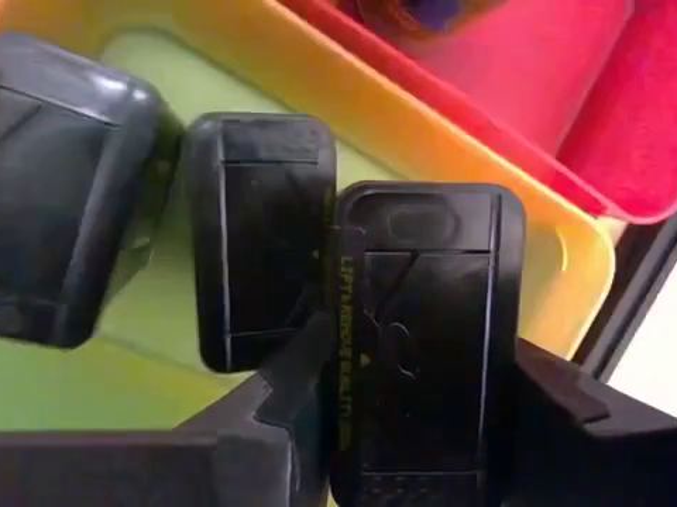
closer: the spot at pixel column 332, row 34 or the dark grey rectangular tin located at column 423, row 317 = dark grey rectangular tin located at column 423, row 317
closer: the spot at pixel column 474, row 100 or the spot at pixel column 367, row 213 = spot at pixel column 367, row 213
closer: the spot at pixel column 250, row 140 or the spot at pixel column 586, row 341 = spot at pixel column 250, row 140
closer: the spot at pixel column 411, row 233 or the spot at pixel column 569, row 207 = spot at pixel column 411, row 233
